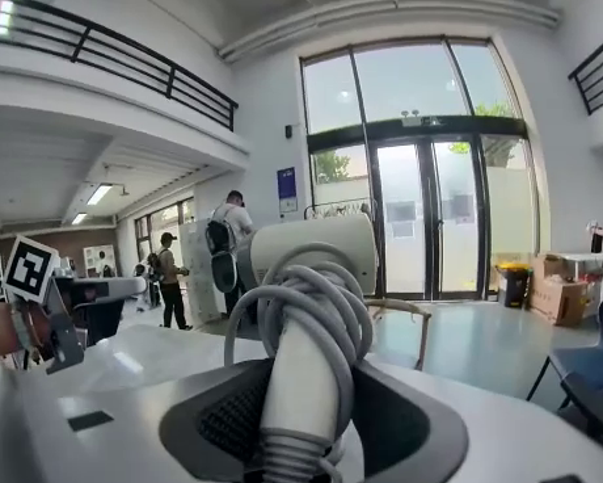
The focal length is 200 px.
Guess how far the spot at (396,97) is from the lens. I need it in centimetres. 252.3cm
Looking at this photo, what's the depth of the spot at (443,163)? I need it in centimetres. 234.8cm
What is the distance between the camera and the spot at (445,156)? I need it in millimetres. 2332mm
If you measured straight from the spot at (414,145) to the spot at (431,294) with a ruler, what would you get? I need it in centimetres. 218.4cm
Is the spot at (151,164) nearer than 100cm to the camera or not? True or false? false
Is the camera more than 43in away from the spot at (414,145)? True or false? true
